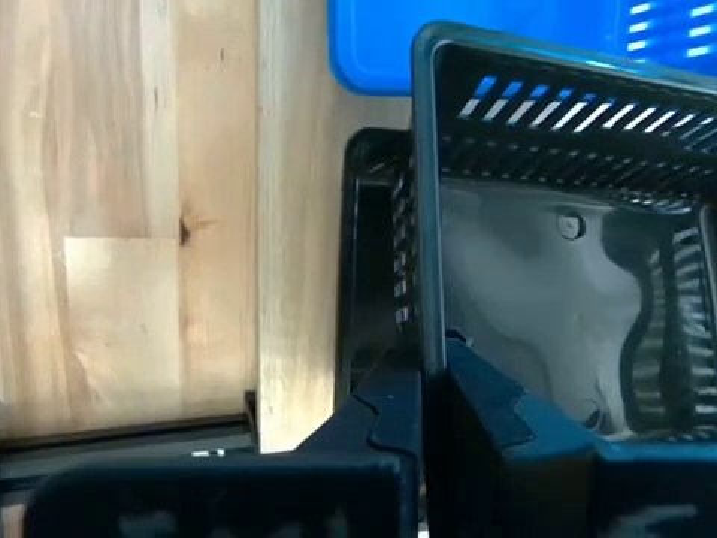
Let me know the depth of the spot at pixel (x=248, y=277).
From where the picture was taken, the spot at pixel (x=248, y=277) is about 24.3 cm away.
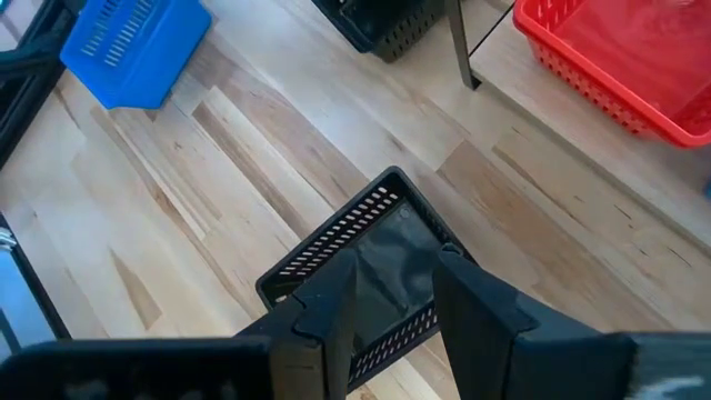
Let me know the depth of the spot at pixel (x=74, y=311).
From where the picture was taken, the spot at pixel (x=74, y=311) is about 44.6 cm away.
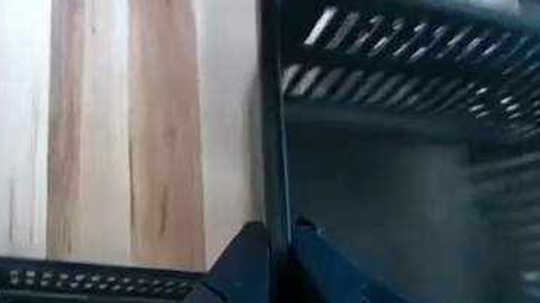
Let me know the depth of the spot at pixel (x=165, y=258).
From where the picture was taken, the spot at pixel (x=165, y=258) is about 26.2 cm away.
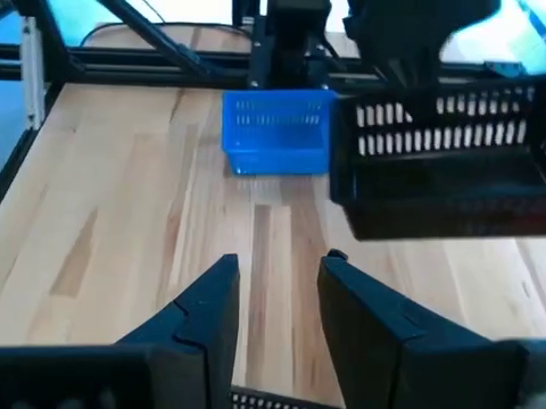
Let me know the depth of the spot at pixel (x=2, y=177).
From where the picture was taken, the spot at pixel (x=2, y=177) is about 44.9 cm away.
